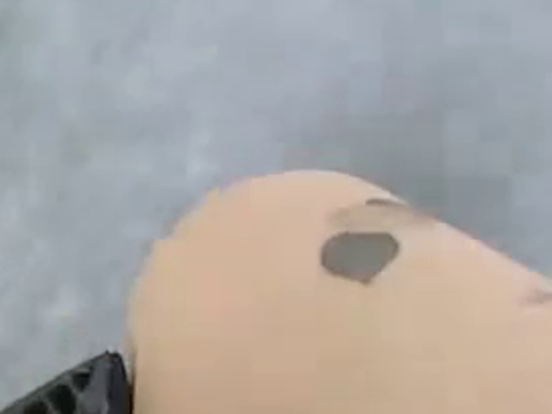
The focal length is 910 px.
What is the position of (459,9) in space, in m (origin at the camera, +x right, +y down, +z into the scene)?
(0.081, -0.088, 0.420)

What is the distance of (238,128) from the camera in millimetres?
367

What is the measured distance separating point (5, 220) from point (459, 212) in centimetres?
19.4

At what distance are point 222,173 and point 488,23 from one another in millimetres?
150

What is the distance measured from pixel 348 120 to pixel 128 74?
9.5 centimetres

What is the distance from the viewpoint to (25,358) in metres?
0.32

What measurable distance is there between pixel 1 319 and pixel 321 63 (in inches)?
6.63

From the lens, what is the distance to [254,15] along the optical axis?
0.38 m

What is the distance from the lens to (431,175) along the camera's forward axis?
1.313ft

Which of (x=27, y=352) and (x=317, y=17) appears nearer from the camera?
(x=27, y=352)

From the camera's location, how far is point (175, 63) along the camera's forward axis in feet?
1.19

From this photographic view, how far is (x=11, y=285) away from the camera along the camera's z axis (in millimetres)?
322

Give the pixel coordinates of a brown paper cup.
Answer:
(451, 402)

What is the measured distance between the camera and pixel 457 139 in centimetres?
40.9

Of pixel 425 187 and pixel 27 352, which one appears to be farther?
pixel 425 187

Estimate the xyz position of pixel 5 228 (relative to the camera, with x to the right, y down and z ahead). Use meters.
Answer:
(-0.098, 0.008, 0.325)

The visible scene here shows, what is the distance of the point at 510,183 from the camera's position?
0.42 metres
